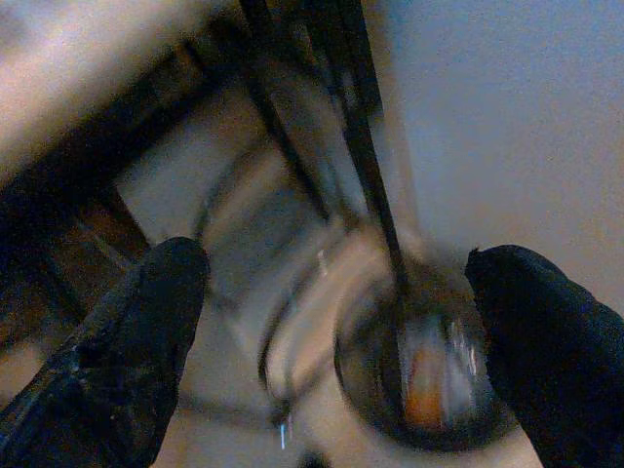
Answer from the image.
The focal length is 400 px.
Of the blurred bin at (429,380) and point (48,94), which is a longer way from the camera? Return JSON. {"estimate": "blurred bin at (429,380)"}
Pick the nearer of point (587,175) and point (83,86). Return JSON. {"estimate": "point (83,86)"}
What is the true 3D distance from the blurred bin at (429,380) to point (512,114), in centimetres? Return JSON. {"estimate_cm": 47.9}
